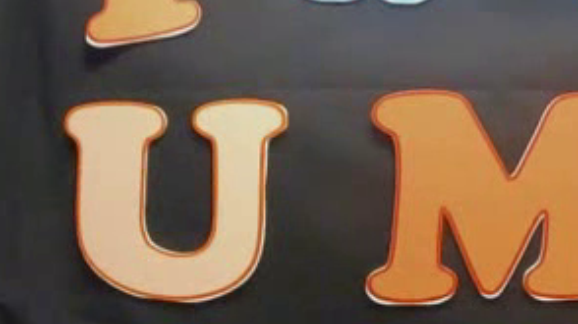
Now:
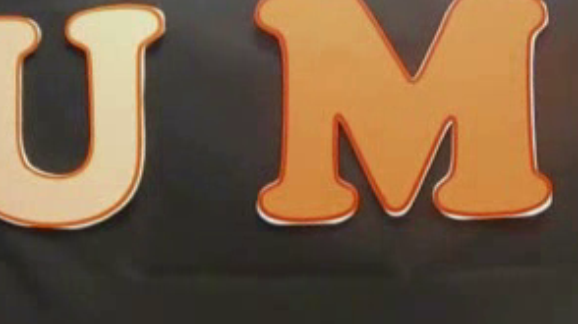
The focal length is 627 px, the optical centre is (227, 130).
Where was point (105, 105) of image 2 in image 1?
[228, 191]
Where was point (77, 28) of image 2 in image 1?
[204, 119]
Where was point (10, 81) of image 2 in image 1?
[136, 164]
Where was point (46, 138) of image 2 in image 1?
[168, 219]
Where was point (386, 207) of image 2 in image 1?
[481, 290]
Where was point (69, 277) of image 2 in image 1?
out of view
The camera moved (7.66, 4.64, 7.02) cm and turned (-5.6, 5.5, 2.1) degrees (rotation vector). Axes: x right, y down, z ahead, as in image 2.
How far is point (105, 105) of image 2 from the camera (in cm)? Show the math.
Match in image 1: (228, 191)
Lens distortion: too large to triangulate
Depth by eye ≈ 77.8 cm
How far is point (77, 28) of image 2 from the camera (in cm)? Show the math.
Match in image 1: (204, 119)
Lens distortion: too large to triangulate
Depth by eye ≈ 79.3 cm
